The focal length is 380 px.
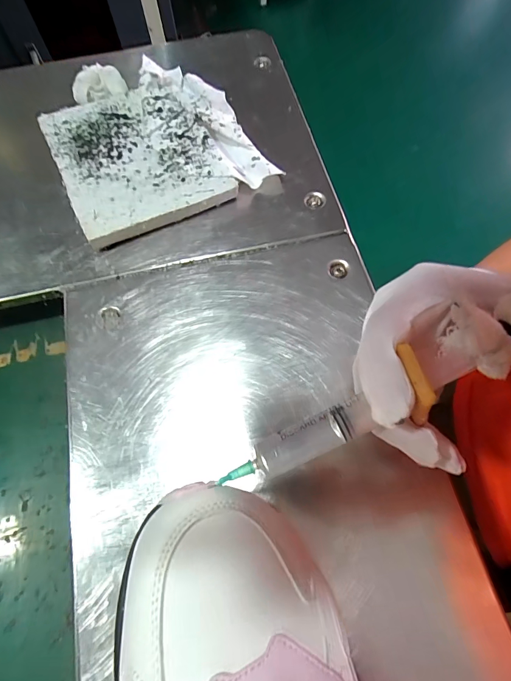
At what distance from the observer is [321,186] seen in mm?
329

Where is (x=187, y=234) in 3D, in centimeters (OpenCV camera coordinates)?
(-5.6, -8.8, 31.2)

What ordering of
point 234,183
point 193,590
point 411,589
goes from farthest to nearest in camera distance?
point 411,589
point 234,183
point 193,590

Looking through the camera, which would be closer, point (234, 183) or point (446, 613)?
point (234, 183)

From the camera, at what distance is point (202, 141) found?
1.075 ft

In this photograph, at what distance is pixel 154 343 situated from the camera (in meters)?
0.278

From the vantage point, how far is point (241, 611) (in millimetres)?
143

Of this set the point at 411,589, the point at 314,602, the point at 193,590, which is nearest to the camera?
the point at 193,590

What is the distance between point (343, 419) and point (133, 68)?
422mm

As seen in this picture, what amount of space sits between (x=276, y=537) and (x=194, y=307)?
0.173m

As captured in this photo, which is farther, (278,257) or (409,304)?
(278,257)

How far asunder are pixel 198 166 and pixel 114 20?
45.77 inches

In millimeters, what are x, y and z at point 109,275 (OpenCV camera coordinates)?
(-116, -52, 300)

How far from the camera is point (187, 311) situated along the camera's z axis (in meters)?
0.284

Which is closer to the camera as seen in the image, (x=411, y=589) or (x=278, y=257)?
(x=278, y=257)

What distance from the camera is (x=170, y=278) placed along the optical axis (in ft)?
0.971

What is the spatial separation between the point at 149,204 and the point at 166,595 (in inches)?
10.53

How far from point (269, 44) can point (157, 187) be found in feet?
0.778

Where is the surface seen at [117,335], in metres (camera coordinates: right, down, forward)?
(-0.103, -0.004, 0.279)

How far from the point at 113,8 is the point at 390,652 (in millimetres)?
1537

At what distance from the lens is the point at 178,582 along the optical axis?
14.1 centimetres

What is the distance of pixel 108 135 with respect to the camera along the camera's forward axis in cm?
33.6

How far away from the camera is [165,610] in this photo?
0.136m
